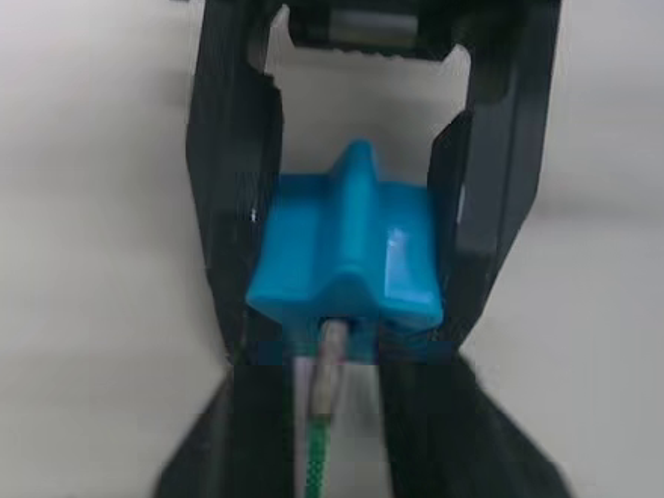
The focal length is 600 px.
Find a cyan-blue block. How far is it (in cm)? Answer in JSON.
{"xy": [347, 243], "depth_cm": 9.3}
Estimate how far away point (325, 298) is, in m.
0.095
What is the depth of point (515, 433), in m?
0.072
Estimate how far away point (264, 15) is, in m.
0.111
